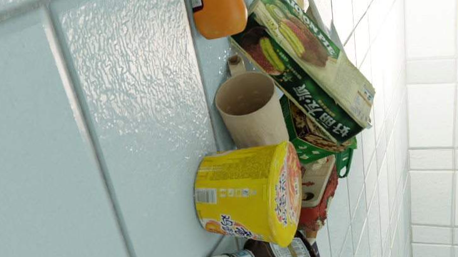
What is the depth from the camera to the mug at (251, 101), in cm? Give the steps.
Edge pixels: (236, 54), (257, 146)
Real span across the view ≈ 13.4 cm
Span in the image = √((257 − 236)² + (146 − 54)²) = 94 px
Focal length ≈ 570 px
Depth = focal length × real span ÷ span in the image = 570 × 13.4 ÷ 94 = 81.3 cm
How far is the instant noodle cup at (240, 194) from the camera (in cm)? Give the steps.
Edge pixels: (193, 193), (301, 193)
Real span across the view ≈ 14.2 cm
Span in the image = 301 − 193 = 108 px
Depth = focal length × real span ÷ span in the image = 570 × 14.2 ÷ 108 = 74.9 cm
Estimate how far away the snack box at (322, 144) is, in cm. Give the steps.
Edge pixels: (279, 101), (356, 147)
Real span across the view ≈ 14.9 cm
Span in the image = √((356 − 279)² + (147 − 101)²) = 90 px
Depth = focal length × real span ÷ span in the image = 570 × 14.9 ÷ 90 = 94.4 cm
